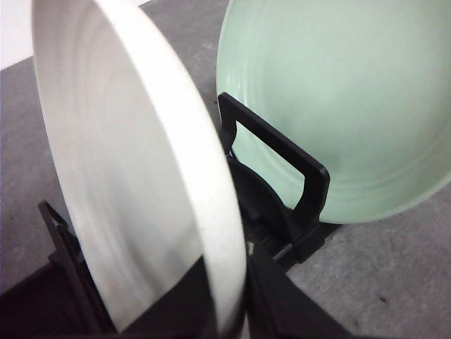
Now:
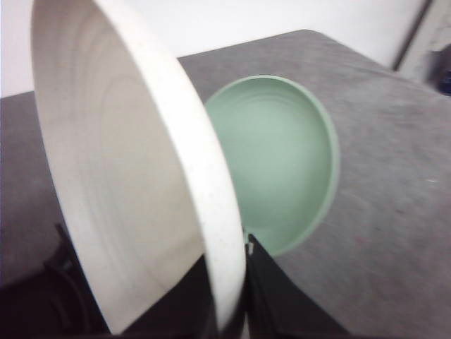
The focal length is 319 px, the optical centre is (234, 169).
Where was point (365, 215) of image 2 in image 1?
out of view
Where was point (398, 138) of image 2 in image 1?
out of view
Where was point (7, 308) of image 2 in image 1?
[11, 322]
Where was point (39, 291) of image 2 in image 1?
[48, 294]
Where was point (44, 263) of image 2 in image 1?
[48, 256]
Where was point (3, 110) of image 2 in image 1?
[14, 78]
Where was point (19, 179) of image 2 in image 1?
[30, 152]
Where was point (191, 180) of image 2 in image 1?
moved
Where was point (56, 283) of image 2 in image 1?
[67, 283]
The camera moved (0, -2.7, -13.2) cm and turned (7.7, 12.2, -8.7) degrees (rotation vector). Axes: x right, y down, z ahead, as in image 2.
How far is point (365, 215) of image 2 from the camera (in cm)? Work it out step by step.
In image 1: out of view, so can't triangulate
Depth ≈ 45.2 cm
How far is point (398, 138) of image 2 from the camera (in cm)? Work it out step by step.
In image 1: out of view, so can't triangulate
Depth ≈ 59.2 cm
